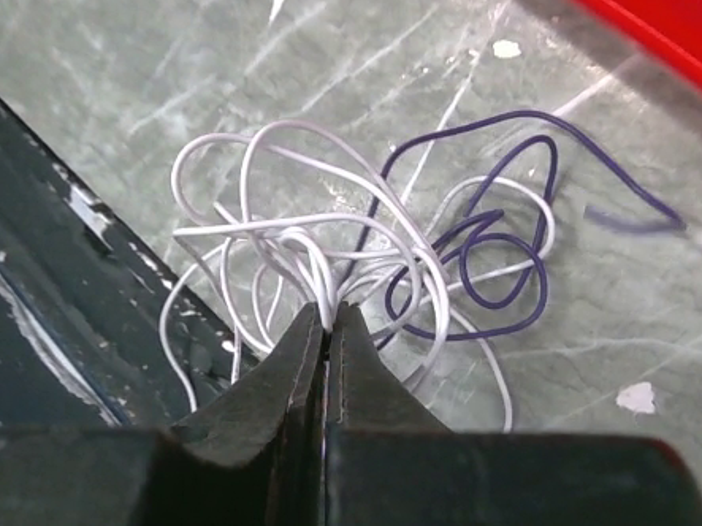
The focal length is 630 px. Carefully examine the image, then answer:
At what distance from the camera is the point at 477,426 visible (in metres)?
0.19

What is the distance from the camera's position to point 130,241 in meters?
0.26

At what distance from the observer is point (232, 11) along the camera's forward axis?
0.23m

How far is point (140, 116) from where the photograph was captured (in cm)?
25.8

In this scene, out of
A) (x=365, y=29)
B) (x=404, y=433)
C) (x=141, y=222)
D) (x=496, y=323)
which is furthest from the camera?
(x=141, y=222)

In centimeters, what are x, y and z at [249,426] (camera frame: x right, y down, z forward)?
(-1.2, 2.0, 7.7)

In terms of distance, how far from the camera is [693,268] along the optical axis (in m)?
0.16

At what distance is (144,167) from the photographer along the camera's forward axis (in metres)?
0.26

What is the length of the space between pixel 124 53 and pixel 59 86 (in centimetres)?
4.3

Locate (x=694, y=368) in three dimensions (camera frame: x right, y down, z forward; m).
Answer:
(0.090, 0.027, 0.162)

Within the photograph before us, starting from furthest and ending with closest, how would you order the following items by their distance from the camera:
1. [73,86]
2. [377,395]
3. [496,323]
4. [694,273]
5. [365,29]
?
1. [73,86]
2. [365,29]
3. [496,323]
4. [694,273]
5. [377,395]

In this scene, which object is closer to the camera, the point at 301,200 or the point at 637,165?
the point at 637,165

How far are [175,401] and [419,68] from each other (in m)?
0.16

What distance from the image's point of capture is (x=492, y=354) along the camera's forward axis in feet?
0.61

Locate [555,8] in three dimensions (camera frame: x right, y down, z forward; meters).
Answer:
(0.059, -0.074, 0.177)

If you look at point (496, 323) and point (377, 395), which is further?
point (496, 323)

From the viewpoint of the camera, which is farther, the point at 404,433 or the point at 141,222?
the point at 141,222

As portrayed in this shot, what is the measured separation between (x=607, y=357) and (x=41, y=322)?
238mm

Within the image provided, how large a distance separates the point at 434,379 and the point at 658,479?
0.544 feet

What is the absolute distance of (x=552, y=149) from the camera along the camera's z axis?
17.8cm

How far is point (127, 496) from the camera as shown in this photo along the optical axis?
32 millimetres

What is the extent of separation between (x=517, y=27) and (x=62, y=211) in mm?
210

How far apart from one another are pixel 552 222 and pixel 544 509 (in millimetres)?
155
